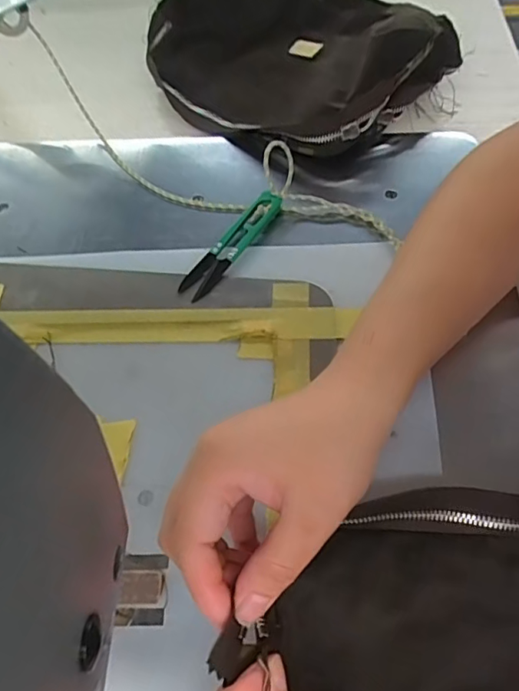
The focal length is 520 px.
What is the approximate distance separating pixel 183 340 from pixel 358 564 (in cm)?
17.9

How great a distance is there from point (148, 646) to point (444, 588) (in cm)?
14.8

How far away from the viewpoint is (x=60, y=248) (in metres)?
0.40

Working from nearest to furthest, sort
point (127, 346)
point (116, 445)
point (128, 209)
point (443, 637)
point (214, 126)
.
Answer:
point (443, 637) → point (116, 445) → point (127, 346) → point (128, 209) → point (214, 126)

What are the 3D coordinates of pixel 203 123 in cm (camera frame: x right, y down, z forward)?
(-4.9, -19.4, 46.9)

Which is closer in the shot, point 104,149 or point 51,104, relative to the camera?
point 104,149

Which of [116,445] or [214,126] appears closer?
[116,445]

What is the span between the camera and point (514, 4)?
6.994 ft

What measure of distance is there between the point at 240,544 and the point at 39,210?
0.31 m

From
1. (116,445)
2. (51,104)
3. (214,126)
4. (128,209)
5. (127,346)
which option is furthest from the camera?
(51,104)

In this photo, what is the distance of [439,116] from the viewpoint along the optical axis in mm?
455

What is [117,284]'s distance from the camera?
0.37 meters

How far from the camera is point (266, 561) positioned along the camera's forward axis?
20.9 centimetres

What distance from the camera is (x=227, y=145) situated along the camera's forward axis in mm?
444

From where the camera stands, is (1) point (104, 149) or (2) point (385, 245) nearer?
(2) point (385, 245)

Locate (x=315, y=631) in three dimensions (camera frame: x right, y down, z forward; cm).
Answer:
(2.6, 13.0, 22.9)

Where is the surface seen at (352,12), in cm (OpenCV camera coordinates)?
(8.6, -30.5, 48.9)

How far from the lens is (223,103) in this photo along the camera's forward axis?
1.585 ft

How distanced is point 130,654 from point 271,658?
8.4cm

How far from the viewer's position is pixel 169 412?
0.32 m

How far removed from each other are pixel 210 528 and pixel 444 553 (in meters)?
0.12

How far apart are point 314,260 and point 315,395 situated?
164 millimetres

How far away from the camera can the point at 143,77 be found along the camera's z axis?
1.657ft
